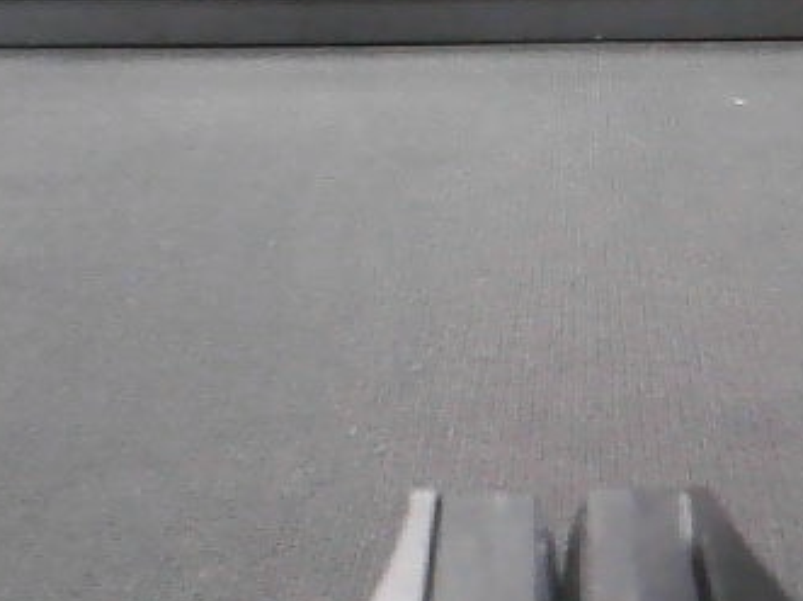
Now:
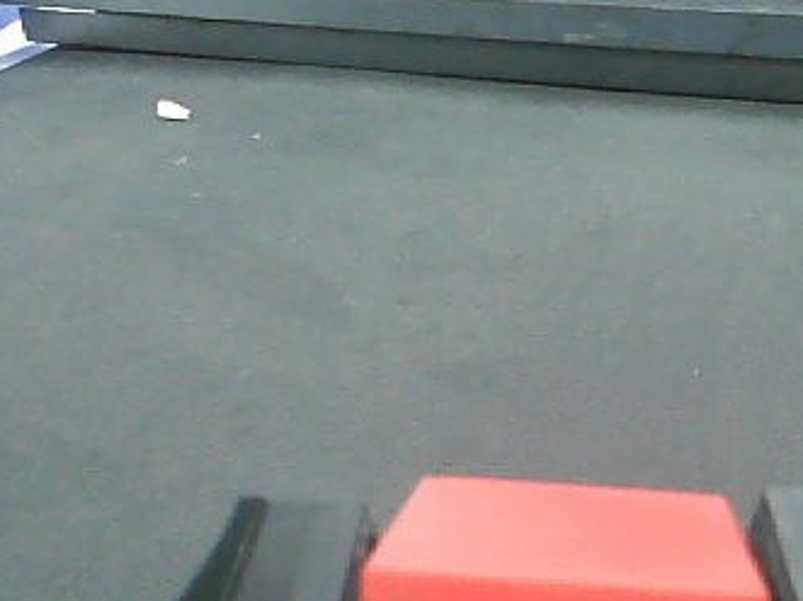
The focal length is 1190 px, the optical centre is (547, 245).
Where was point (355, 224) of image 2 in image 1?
out of view
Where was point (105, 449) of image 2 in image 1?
out of view
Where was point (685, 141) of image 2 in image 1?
[255, 78]
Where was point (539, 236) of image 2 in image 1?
[82, 158]
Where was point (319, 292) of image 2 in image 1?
out of view
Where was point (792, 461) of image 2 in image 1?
[379, 297]
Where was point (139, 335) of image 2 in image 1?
out of view
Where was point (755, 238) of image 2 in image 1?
[334, 139]
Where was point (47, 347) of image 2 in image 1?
out of view
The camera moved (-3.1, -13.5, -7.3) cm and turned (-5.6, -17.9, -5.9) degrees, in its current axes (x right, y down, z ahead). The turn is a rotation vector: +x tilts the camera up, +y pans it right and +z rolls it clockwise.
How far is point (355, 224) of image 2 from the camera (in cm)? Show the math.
Same point in image 1: out of view, so can't triangulate
Depth ≈ 86.3 cm
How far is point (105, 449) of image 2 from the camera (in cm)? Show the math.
Same point in image 1: out of view, so can't triangulate
Depth ≈ 63.6 cm
